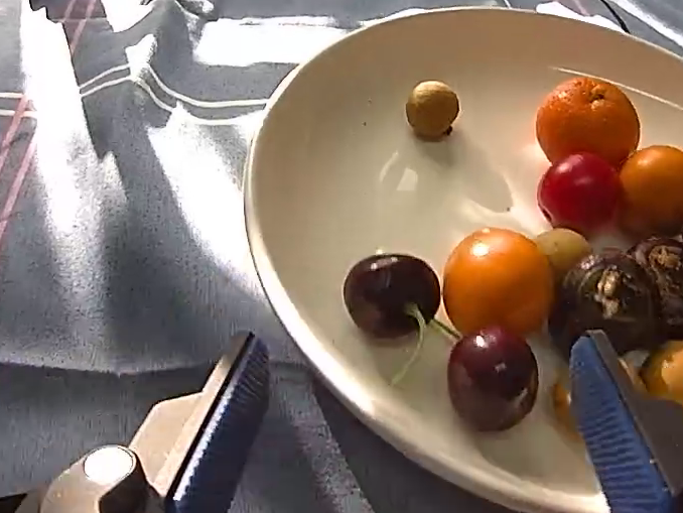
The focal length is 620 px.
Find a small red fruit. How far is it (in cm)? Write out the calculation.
Pixel: (576, 189)
Edge pixels: (540, 180), (620, 205)
Size in the image = √((620 - 540)² + (205 - 180)²) = 84 px
Real size ≈ 3.2 cm
Distance = focal length × real size / size in the image = 620 × 3.2 / 84 = 23.6 cm
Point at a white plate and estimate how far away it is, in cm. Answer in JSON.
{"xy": [323, 93], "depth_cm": 24.8}
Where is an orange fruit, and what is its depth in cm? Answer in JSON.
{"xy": [499, 279], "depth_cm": 18.1}
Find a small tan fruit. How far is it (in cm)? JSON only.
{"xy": [427, 109], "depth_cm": 25.9}
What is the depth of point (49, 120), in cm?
24.9
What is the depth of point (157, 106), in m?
0.256
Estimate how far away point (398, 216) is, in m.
0.233
